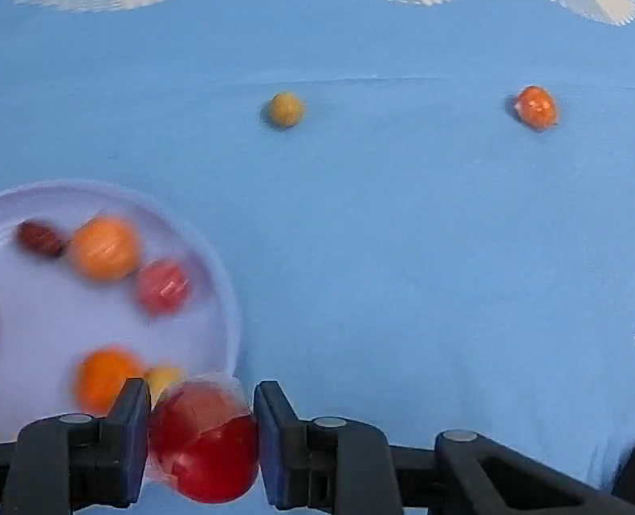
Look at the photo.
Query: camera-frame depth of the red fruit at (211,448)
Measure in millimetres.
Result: ~130 millimetres
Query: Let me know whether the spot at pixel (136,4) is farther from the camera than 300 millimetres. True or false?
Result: True
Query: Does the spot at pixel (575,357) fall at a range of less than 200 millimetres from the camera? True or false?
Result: False
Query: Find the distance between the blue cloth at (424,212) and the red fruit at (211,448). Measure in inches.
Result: ~12.7 inches
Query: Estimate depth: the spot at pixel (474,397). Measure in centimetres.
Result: ~35.8 centimetres
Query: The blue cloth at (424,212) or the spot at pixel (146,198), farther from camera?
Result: The blue cloth at (424,212)
